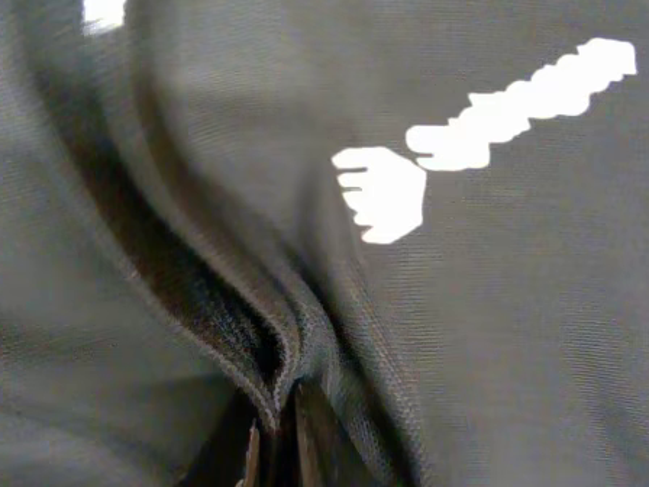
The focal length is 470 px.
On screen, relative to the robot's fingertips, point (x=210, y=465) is lower.
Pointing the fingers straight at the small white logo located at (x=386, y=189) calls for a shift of 0.03m to the right and 0.03m up.
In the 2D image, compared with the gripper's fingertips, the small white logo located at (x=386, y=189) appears higher.
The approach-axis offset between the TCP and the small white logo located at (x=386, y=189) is 0.04m.
